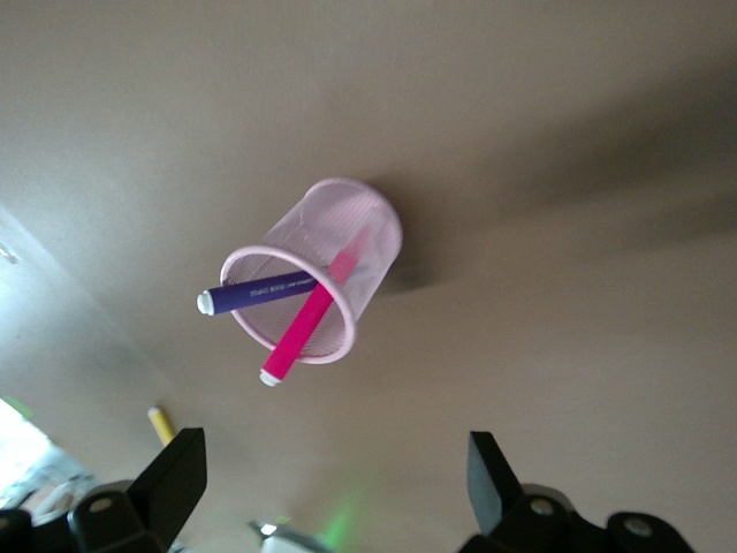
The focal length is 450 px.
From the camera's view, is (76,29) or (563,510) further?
(76,29)

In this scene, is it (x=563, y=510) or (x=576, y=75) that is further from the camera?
(x=576, y=75)

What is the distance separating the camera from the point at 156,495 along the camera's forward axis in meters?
0.115

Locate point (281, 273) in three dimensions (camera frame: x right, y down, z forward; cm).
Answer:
(-5.5, -0.3, 27.1)

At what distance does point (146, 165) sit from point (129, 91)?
0.060 m

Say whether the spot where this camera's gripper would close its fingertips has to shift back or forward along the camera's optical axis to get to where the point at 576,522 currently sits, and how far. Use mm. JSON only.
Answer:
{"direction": "back", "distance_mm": 61}

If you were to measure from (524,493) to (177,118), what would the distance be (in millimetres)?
322

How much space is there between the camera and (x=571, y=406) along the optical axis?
34.8 cm

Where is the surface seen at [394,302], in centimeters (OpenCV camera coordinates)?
(1.8, 1.9, 35.0)

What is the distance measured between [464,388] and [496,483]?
0.898ft

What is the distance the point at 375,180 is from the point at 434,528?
1.564 feet

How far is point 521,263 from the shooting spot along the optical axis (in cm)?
28.8

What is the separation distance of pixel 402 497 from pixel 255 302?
0.405 meters

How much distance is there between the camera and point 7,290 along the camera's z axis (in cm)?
62.2

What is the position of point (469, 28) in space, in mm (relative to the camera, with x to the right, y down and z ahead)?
(48, -124, 219)

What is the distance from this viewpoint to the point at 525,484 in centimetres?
43.0

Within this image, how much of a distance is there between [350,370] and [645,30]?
334mm

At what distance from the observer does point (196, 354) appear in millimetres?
524

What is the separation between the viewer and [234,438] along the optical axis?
631 mm

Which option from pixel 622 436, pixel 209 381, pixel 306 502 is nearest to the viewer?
pixel 622 436

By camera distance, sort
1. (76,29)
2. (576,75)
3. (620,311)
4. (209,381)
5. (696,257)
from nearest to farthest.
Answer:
(576,75) < (696,257) < (620,311) < (76,29) < (209,381)

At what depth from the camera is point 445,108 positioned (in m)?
0.247

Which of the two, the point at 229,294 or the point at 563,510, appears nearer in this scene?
the point at 563,510

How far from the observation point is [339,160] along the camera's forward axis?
0.958 ft

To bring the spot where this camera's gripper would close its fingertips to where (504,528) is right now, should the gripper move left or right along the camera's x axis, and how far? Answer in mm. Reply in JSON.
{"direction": "right", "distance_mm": 40}

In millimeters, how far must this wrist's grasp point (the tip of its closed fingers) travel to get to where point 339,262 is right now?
100

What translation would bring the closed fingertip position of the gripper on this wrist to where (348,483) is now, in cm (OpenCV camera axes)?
(-1.9, 20.7, 41.3)
